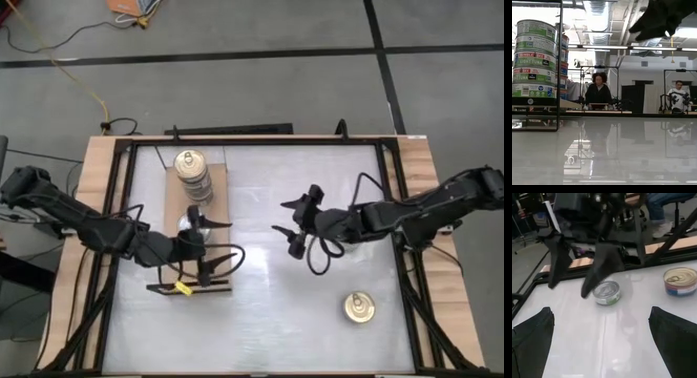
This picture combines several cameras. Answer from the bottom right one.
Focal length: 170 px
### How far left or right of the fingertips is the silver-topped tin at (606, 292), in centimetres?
5.1 cm right

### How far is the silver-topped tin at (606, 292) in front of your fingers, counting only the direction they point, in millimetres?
roughly 383 mm

